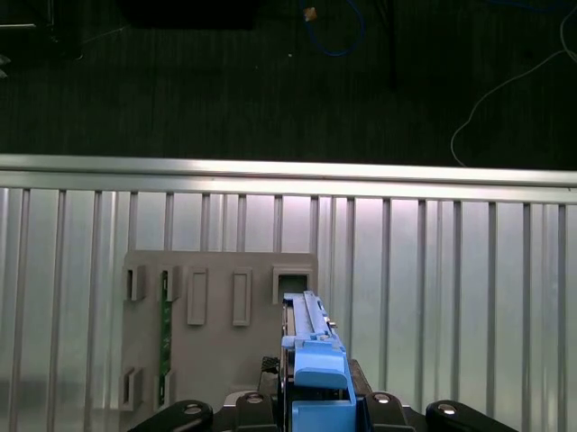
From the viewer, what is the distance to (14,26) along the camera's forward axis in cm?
123.5

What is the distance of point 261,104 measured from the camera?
1.240 m

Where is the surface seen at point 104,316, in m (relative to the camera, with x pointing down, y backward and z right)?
(0.104, -0.383, -0.200)

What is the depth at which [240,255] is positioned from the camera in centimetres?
37.8

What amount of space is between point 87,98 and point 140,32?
0.977ft

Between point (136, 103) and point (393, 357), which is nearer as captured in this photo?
point (393, 357)

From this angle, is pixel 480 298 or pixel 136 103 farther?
pixel 136 103

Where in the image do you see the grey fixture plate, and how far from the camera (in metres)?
[216,359], 0.373 metres

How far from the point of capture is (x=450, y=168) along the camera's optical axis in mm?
394

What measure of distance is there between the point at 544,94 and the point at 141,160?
1.411m

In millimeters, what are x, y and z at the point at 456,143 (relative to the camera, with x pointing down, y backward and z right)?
(-267, -1229, 582)

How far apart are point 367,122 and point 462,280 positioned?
0.937 m

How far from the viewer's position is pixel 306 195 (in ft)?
1.290

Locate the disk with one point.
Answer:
[311, 346]

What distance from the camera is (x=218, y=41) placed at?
1.250 meters

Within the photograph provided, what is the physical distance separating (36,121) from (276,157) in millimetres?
859

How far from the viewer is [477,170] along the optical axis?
0.394 metres

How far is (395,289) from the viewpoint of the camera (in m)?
0.391

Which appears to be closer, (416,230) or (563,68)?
(416,230)
